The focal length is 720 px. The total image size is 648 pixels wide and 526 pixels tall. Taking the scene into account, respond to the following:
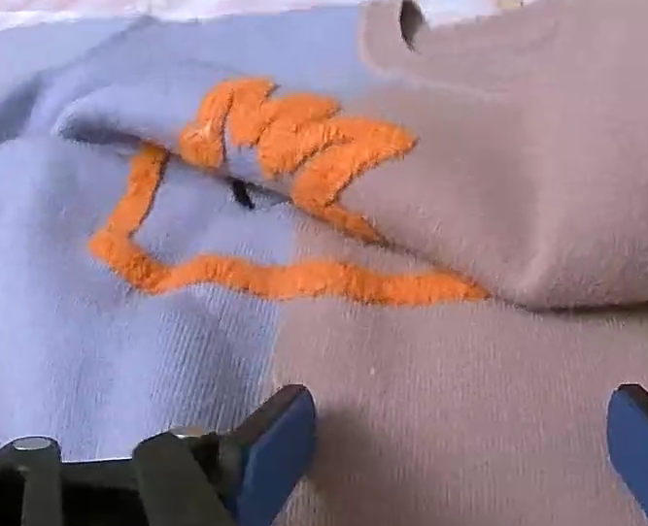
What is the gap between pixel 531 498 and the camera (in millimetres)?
145

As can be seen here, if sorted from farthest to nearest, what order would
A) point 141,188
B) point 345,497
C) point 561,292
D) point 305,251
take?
1. point 141,188
2. point 305,251
3. point 561,292
4. point 345,497

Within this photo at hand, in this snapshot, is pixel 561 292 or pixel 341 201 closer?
pixel 561 292

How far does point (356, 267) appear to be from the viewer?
0.701 feet

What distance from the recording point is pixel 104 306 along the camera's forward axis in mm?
213

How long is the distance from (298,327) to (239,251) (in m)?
0.041

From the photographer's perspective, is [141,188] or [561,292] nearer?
[561,292]

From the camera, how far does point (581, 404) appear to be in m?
0.163

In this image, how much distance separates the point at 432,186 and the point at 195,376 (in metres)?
0.090

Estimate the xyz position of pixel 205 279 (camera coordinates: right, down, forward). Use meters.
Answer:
(-0.036, 0.005, 0.217)

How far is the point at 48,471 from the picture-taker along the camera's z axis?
0.267ft

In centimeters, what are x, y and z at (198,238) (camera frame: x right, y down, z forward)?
(-4.1, -0.8, 23.4)

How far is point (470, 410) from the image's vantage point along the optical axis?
0.167 m

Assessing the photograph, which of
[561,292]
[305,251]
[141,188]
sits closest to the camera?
[561,292]

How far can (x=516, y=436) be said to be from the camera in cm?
15.9

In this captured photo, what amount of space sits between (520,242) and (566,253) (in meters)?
0.015

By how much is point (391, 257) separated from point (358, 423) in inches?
2.48

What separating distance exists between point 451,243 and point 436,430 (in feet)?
0.193

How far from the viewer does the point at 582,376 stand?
16.9 centimetres

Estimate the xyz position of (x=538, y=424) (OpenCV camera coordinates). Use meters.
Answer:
(0.049, 0.038, 0.161)

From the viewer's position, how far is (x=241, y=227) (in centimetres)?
23.3

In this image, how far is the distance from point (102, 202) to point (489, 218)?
0.140 m
